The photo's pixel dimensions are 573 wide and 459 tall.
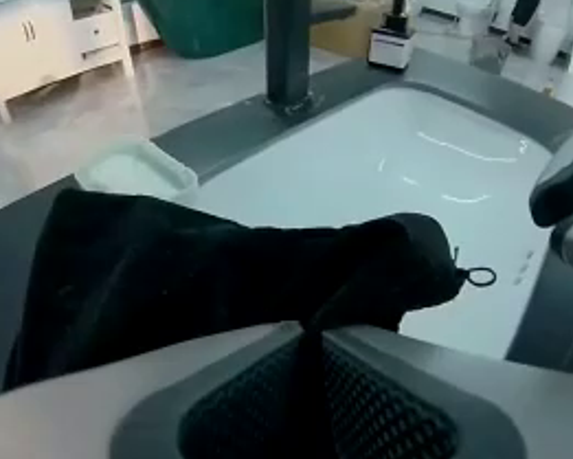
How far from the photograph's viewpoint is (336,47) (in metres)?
2.503

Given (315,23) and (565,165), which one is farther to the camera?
(315,23)

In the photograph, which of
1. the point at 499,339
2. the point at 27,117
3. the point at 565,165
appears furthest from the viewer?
the point at 27,117

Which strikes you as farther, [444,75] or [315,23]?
[444,75]

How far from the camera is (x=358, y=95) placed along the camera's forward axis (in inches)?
17.89

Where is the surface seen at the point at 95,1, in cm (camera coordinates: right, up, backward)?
(-130.3, 144.1, -169.8)

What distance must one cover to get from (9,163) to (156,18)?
4.882ft

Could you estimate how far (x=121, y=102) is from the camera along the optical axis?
6.377ft

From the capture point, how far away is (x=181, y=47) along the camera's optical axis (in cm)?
234.8

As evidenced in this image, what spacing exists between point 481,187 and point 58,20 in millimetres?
2435

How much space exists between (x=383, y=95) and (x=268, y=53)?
0.663 ft

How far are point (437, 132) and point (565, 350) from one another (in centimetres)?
31.5

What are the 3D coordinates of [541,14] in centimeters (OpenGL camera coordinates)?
(277.3, 220.1, -250.8)

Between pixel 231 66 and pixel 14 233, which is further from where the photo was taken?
pixel 231 66

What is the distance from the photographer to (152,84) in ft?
6.934

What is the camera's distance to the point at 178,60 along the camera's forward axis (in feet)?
7.892

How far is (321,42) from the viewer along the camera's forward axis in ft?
8.357

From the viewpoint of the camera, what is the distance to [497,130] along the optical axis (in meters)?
0.420

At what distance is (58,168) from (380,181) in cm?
174.5

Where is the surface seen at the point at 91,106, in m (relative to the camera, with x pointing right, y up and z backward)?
(-1.297, 0.755, -1.908)

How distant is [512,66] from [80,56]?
3882 millimetres

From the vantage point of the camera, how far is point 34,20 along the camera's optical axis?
1501 millimetres

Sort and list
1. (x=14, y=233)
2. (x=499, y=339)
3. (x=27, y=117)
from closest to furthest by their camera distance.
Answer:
(x=499, y=339) < (x=14, y=233) < (x=27, y=117)
